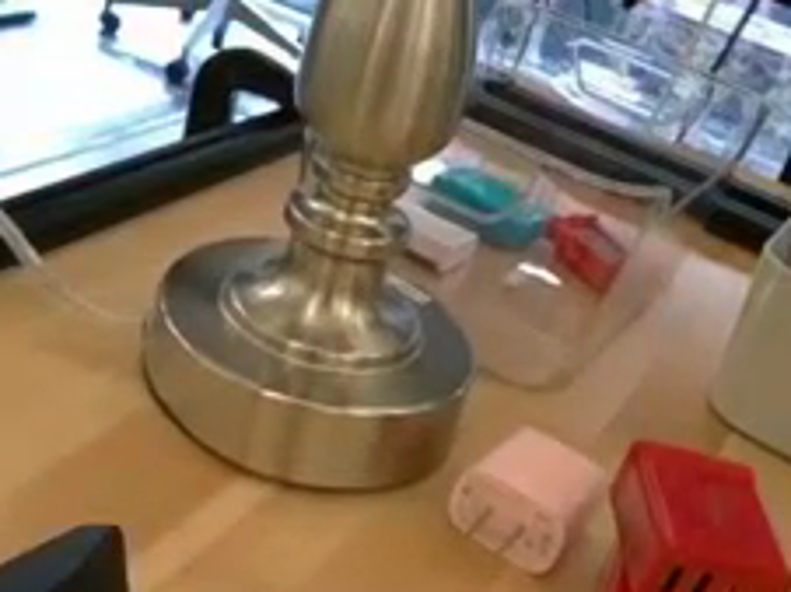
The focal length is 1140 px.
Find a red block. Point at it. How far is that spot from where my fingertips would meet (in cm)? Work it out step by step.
Where the fingertips would meet: at (479, 582), depth ≈ 11.0 cm
Red block: at (701, 558), depth ≈ 34.3 cm
Forward = object depth − fingertip depth = 34.3 − 11.0 = 23.3 cm
Right of the fingertips ≈ 8.9 cm
Down from the fingertips ≈ 3.4 cm
Straight-line distance = √(forward² + right² + down²) = √(23.3² + 8.9² + 3.4²) = 25.2 cm
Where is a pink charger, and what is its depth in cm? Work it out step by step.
Location: (523, 495)
Edge pixels: (477, 467), (579, 528)
Apparent span = √((579 − 477)² + (528 − 467)²) = 119 px
Physical span ≈ 4.1 cm
Distance = focal length × physical span / apparent span = 1140 × 4.1 / 119 = 39.3 cm
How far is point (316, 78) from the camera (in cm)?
37.8
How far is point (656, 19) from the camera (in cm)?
121.8
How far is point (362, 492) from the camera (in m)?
0.416
